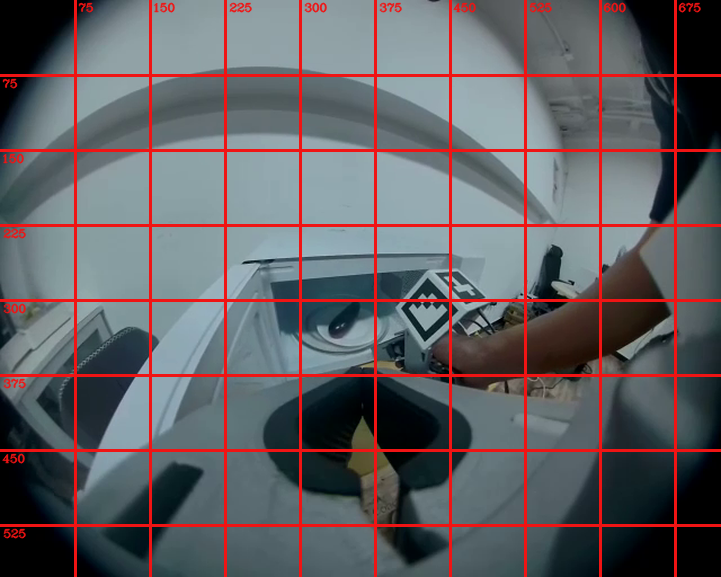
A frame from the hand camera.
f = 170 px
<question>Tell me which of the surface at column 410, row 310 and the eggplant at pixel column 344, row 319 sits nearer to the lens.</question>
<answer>the surface at column 410, row 310</answer>
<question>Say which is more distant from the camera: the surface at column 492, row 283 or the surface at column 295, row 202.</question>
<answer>the surface at column 492, row 283</answer>
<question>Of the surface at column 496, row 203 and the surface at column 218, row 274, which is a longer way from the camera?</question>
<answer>the surface at column 496, row 203</answer>
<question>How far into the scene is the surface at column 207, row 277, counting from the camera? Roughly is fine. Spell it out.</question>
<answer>four hundred ninety-three millimetres</answer>
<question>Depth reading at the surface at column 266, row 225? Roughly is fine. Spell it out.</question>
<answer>five hundred twenty-seven millimetres</answer>
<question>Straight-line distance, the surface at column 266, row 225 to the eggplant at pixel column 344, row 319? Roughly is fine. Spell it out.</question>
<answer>four hundred thirty-one millimetres</answer>
